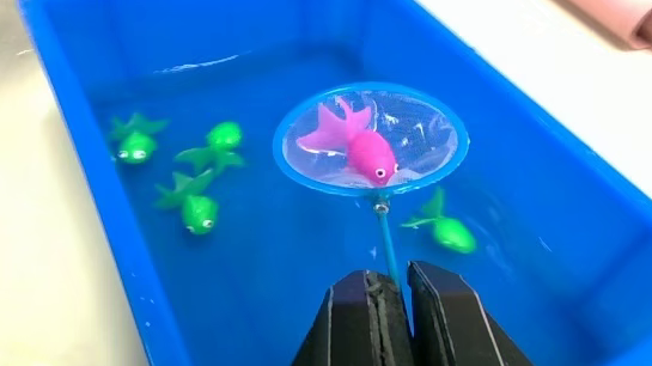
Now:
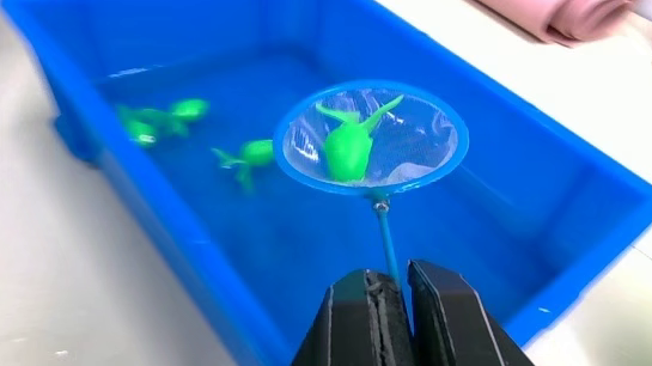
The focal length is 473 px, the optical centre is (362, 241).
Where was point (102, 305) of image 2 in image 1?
[92, 324]
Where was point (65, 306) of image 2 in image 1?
[56, 321]
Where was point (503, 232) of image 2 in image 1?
[538, 285]
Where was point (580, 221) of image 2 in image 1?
[630, 291]
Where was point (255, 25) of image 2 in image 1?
[293, 26]
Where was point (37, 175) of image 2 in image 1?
[56, 175]
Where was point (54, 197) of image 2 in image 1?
[68, 201]
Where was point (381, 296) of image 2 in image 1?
on the gripper
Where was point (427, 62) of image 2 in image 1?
[471, 82]
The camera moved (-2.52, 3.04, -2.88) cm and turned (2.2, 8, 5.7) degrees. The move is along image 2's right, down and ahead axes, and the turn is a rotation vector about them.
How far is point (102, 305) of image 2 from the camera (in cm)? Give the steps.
In image 1: (92, 324)
Lens distortion: small
With the camera's turn undone = (92, 324) rotated by (-2.2, -8, -5.7) degrees = (5, 385)
Disparity in x = 5 - 102 = -97 px
Pixels from centre = 5 - 362 = -357 px
Depth = (focal length * move right - pixels from centre * move ahead) / disparity = (473 * (-2.52) - (-357) * (-2.88)) / (-97) = (-1191.96 - 1028.16) / (-97) = -2220.12 / (-97) = 22.9 cm
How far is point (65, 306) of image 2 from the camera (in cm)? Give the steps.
In image 1: (56, 321)
Lens distortion: small
With the camera's turn undone = (56, 321) rotated by (-2.2, -8, -5.7) degrees = (-39, 387)
Disparity in x = -39 - 65 = -104 px
Pixels from centre = -39 - 362 = -401 px
Depth = (focal length * move right - pixels from centre * move ahead) / disparity = (473 * (-2.52) - (-401) * (-2.88)) / (-104) = (-1191.96 - 1154.88) / (-104) = -2346.84 / (-104) = 22.6 cm
